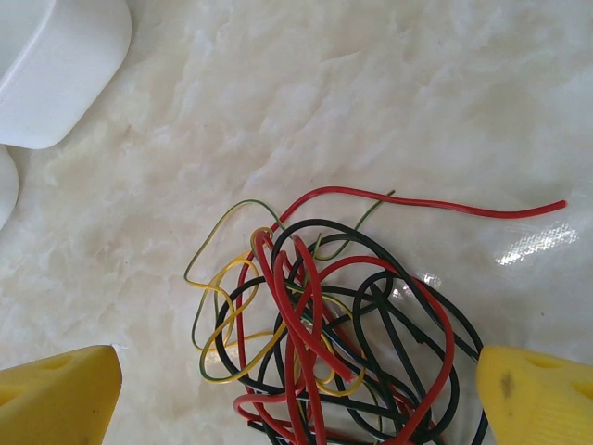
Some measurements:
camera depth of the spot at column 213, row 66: 24.0 centimetres
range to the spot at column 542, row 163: 16.1 centimetres
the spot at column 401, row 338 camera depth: 17.9 centimetres
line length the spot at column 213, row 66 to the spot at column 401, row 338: 20.2 centimetres
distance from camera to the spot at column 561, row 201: 15.7 centimetres
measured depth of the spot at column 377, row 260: 18.1 centimetres
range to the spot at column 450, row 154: 17.7 centimetres
